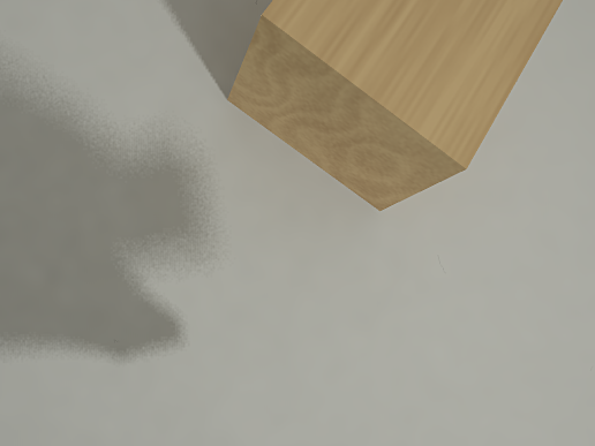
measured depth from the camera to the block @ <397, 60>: 5 in
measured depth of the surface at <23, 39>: 6 in
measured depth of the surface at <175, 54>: 6 in
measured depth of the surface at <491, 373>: 7 in
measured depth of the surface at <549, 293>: 7 in
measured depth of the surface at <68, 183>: 6 in
